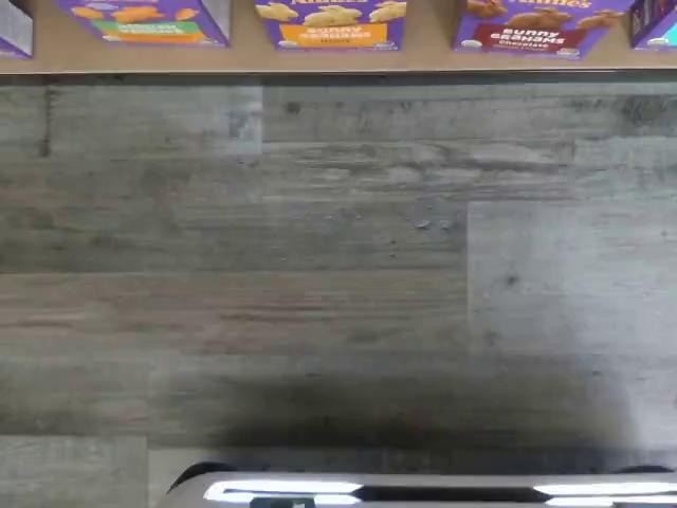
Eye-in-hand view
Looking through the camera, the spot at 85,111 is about 78.7 cm away.
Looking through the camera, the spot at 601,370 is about 75.8 cm away.
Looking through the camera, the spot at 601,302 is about 75.8 cm away.
